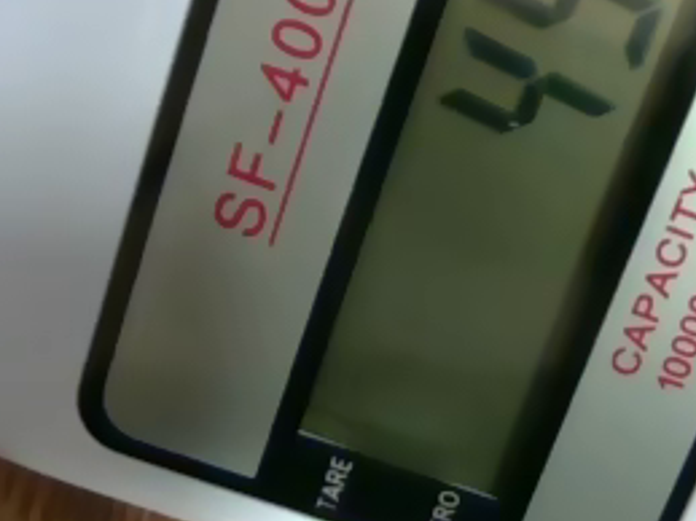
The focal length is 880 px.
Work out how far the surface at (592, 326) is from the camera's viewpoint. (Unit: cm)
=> Maybe 7.5 cm.
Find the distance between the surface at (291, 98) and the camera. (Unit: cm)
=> It's 7.7 cm away.
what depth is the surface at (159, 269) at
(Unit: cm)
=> 8.1 cm, roughly.
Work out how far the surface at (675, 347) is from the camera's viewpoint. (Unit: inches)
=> It's roughly 2.9 in from the lens.
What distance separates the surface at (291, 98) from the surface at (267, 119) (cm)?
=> It's about 0.3 cm.
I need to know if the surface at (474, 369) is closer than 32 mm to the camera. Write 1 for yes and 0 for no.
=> 0
